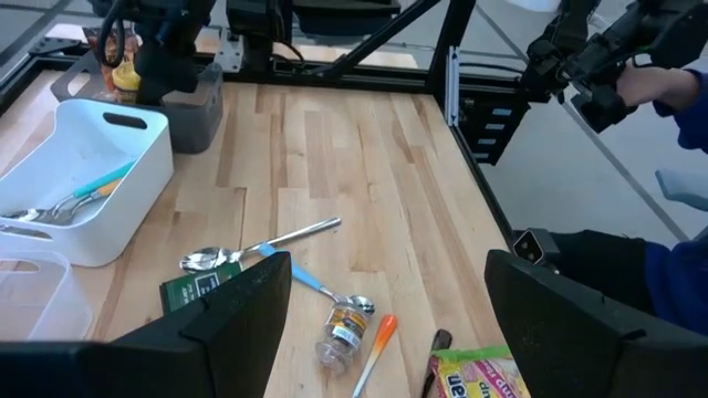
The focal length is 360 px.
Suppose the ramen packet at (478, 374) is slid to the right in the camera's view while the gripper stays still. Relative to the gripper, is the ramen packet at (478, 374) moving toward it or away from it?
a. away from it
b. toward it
a
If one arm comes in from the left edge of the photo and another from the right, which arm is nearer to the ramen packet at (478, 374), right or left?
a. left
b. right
b
